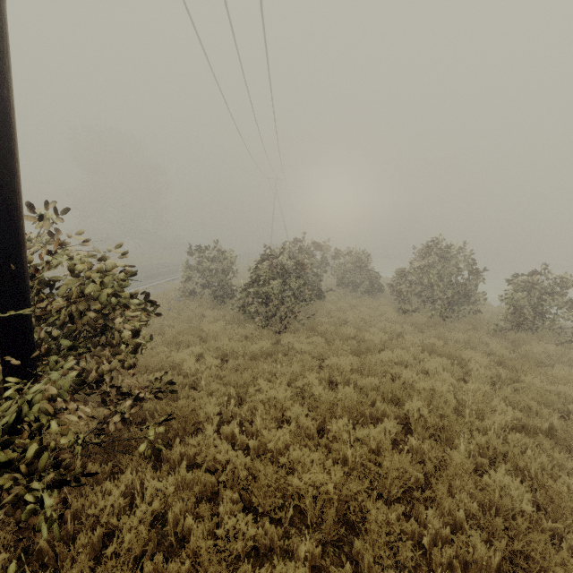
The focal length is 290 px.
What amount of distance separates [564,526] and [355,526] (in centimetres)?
239

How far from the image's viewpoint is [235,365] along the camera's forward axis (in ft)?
24.9

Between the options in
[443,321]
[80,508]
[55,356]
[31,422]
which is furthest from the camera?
[443,321]

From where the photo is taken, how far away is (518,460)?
4.29 meters

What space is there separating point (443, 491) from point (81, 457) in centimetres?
512

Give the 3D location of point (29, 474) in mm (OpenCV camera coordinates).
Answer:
(-2399, 1756, 2670)

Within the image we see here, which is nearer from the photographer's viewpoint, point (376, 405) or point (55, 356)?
point (55, 356)

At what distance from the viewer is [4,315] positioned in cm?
274

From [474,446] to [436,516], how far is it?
5.45ft

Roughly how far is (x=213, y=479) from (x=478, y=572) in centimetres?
323

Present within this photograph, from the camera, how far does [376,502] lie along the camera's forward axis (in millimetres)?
3646

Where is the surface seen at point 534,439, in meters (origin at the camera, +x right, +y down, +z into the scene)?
(4.29, 2.63, 4.95)

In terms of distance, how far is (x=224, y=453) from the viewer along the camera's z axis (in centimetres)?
429

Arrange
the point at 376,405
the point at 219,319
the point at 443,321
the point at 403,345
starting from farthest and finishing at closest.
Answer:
1. the point at 443,321
2. the point at 219,319
3. the point at 403,345
4. the point at 376,405

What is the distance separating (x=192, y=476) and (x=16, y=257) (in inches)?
134

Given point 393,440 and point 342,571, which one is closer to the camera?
point 342,571

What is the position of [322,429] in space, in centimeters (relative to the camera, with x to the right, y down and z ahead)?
(69, 273, 548)

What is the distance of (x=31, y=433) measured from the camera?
288 cm

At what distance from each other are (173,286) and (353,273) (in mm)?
10838

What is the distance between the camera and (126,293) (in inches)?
148

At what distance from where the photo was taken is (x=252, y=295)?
10.9m

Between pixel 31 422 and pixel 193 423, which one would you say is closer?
pixel 31 422

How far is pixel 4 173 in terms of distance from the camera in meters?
2.72
